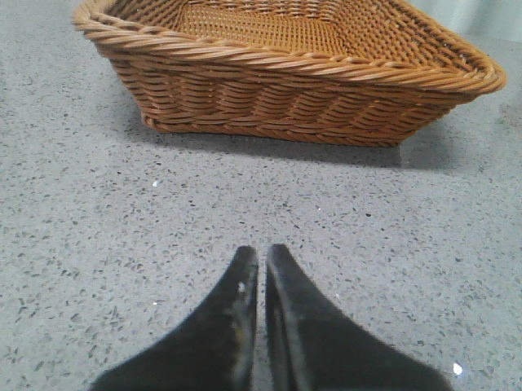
gripper-frame offset to the brown wicker basket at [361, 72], in centimeters?
=> 5.2cm right, then 5.1cm up, then 10.9cm forward
